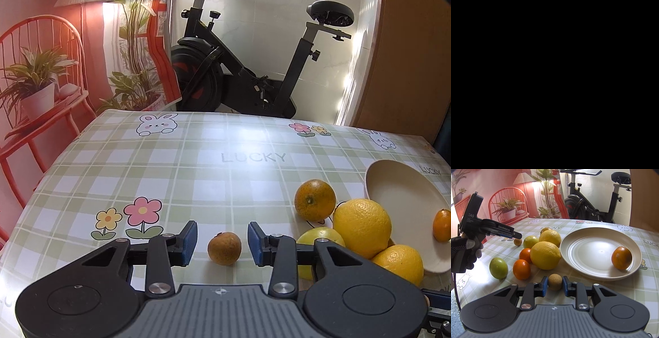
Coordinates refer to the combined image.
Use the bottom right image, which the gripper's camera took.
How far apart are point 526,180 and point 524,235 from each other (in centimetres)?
80.4

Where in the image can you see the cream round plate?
(581, 268)

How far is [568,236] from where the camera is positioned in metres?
0.25

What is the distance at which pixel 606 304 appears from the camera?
0.176ft

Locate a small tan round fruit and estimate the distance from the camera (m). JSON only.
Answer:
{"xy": [555, 282], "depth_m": 0.124}

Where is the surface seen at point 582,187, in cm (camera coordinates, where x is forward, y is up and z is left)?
(115.7, 100.2, -41.7)

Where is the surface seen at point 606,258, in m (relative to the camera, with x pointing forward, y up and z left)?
(0.190, -0.010, -0.117)

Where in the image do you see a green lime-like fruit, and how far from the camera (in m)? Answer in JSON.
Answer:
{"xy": [498, 268], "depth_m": 0.177}

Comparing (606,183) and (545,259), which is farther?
(606,183)

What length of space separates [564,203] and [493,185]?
95.9cm

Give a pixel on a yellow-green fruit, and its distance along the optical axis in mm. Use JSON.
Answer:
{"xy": [530, 242], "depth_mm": 239}

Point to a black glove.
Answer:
(456, 246)

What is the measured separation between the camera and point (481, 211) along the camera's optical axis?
63.3cm

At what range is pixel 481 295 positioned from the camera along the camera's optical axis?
15.7 centimetres

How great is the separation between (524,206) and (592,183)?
1.00m

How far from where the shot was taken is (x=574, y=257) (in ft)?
0.69

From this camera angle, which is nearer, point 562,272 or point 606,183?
point 562,272

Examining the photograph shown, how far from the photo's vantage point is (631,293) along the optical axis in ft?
0.38

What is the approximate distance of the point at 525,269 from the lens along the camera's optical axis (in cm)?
17.6

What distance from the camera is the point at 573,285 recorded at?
0.10 meters

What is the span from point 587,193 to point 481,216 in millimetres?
1387

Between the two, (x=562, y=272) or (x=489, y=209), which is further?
(x=489, y=209)
